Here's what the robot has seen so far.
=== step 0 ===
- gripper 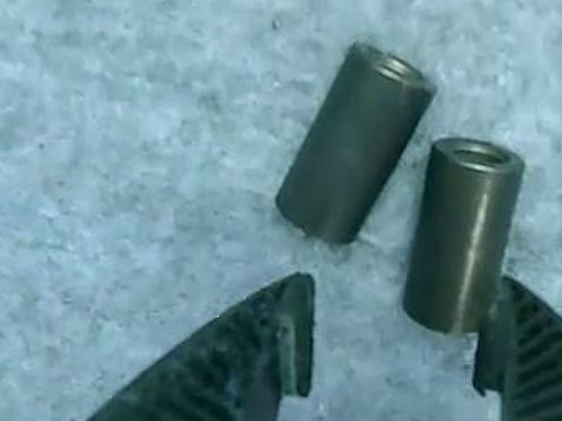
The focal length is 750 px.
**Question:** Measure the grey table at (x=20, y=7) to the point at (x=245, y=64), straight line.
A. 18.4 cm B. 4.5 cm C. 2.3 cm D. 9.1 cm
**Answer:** B.

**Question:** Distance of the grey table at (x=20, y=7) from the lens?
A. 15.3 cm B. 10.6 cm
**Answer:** A.

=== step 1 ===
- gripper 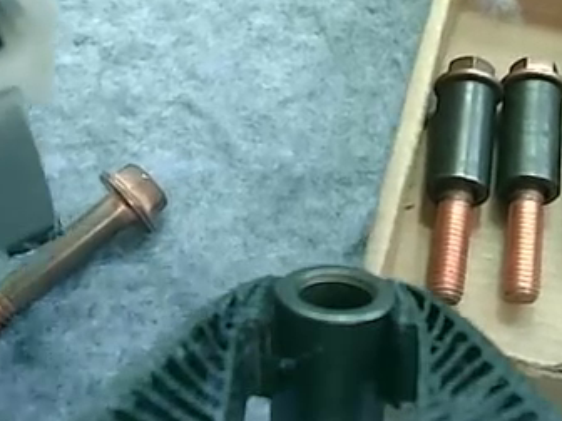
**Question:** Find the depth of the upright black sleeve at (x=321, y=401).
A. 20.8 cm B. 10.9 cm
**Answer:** B.

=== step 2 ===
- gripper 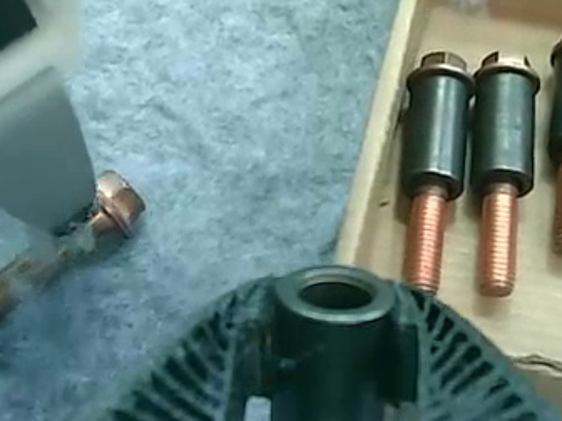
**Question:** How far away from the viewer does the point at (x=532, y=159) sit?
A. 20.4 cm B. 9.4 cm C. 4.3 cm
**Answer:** A.

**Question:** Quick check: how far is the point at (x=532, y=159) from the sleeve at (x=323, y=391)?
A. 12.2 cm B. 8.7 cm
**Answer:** A.

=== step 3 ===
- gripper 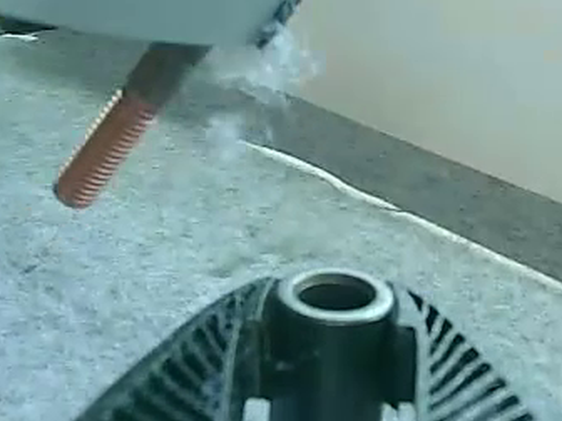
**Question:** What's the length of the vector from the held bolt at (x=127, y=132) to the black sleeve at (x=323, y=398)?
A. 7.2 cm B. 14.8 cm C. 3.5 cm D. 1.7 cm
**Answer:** A.

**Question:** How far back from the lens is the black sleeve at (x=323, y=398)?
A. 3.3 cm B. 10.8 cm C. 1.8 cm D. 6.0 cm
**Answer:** B.

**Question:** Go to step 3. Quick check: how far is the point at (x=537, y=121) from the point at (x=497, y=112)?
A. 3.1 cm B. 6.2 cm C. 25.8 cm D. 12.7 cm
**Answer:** A.

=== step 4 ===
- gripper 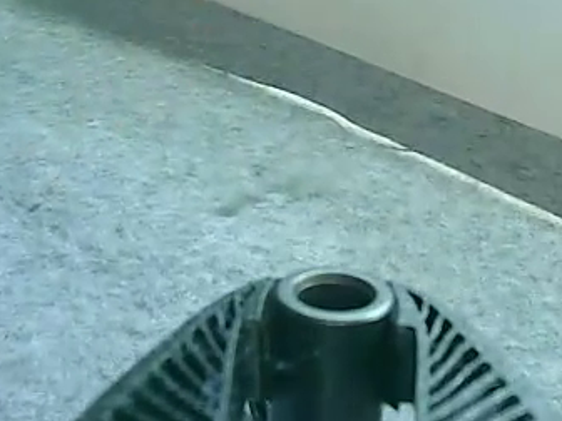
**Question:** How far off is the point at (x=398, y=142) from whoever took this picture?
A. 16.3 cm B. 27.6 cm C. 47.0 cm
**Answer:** C.

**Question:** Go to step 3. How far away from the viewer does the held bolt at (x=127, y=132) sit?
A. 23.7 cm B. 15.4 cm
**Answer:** B.

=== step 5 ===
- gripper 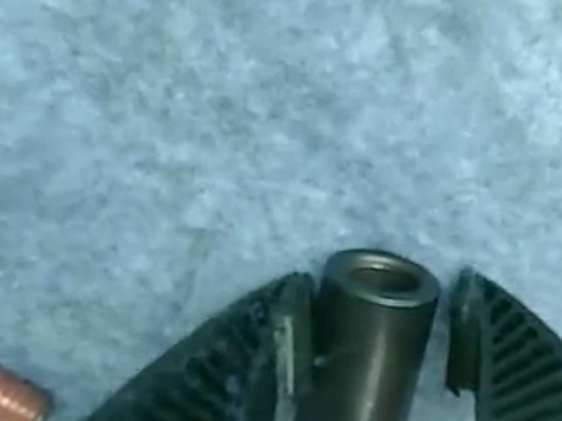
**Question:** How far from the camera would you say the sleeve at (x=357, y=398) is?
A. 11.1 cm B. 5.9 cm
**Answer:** A.

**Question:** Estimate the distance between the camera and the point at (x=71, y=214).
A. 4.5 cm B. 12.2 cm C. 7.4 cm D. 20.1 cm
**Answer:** B.

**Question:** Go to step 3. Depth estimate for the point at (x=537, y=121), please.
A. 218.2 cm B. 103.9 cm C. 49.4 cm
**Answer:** C.

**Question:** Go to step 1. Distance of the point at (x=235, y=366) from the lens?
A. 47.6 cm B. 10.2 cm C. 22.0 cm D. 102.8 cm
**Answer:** B.

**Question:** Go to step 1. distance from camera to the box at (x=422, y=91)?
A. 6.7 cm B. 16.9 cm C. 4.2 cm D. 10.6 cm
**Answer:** B.

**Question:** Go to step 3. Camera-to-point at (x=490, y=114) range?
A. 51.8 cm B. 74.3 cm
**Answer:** A.

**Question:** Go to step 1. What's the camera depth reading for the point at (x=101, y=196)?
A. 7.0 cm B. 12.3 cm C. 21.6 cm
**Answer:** C.

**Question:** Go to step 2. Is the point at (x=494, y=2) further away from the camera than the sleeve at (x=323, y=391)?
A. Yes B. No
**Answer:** A.

